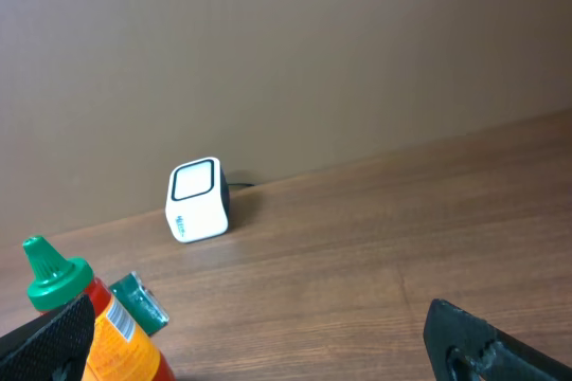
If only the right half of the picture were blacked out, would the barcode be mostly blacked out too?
no
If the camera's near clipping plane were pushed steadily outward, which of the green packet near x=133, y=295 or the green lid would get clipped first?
the green lid
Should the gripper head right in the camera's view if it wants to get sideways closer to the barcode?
no
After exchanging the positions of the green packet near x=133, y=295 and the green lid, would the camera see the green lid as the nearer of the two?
no
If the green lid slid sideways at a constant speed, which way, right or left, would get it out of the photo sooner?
left
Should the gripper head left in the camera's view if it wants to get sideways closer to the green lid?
yes
